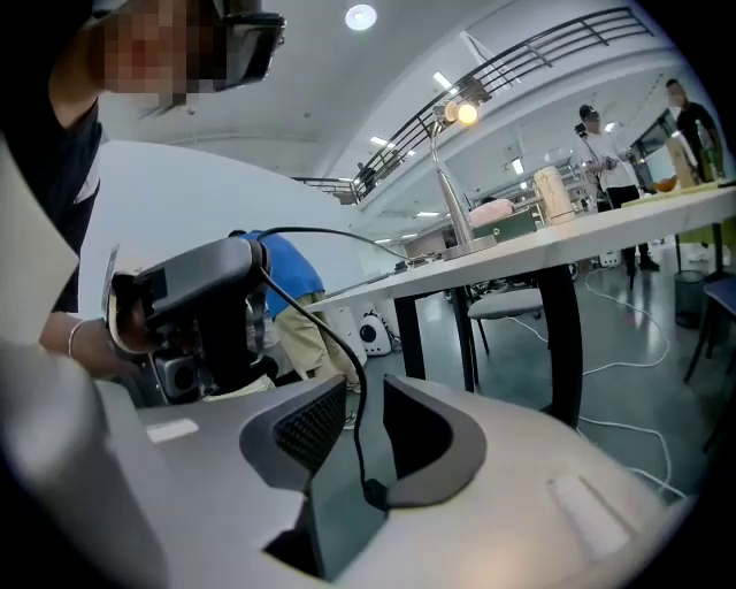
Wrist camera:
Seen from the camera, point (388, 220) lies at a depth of 213.1 in.
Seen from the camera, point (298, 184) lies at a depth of 80.5 in.
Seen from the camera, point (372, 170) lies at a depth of 164.0 in.
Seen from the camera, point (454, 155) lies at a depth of 92.6 in.
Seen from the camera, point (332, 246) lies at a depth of 86.5 in.
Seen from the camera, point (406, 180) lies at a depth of 126.6 in.
